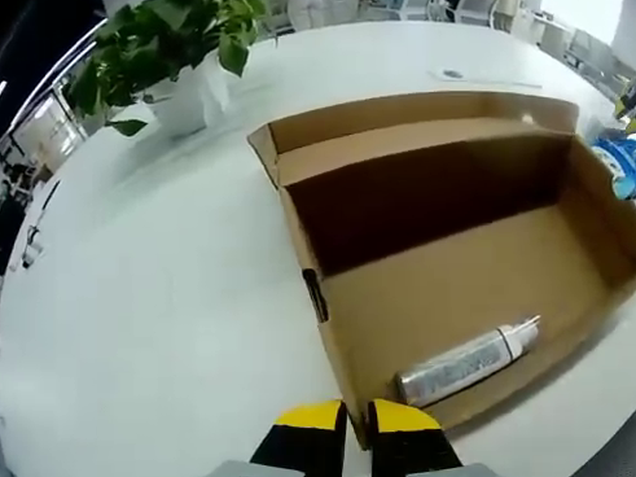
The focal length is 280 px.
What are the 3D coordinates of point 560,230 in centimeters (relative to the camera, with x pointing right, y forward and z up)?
(25.4, 20.7, 2.0)

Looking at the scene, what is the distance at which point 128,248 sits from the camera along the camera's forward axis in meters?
0.310

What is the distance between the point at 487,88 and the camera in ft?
1.261

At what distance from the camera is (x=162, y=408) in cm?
19.0

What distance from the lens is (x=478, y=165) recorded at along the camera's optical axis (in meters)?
0.188

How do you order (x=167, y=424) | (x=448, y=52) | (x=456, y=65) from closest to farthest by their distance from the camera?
(x=167, y=424) < (x=456, y=65) < (x=448, y=52)

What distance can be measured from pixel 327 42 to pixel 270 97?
352 millimetres

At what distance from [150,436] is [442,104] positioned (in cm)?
49.9

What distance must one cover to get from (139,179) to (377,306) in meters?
0.443

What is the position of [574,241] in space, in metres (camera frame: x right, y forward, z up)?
(0.269, 0.195, 0.008)

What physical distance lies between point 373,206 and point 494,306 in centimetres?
12.8

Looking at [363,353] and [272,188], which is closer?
[363,353]

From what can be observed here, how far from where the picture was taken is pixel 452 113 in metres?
0.304

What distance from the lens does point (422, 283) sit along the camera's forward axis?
207 millimetres

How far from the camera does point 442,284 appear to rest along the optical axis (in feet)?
0.666

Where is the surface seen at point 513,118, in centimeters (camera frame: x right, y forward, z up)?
(23.5, 25.5, 16.3)

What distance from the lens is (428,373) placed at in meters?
0.146

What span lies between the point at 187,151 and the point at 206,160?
70 millimetres

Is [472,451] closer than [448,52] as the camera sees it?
Yes

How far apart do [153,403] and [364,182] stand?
0.273m

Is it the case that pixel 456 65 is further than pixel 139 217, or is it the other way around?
pixel 456 65

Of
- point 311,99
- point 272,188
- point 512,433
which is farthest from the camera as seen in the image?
point 311,99

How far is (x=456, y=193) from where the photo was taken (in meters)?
0.207
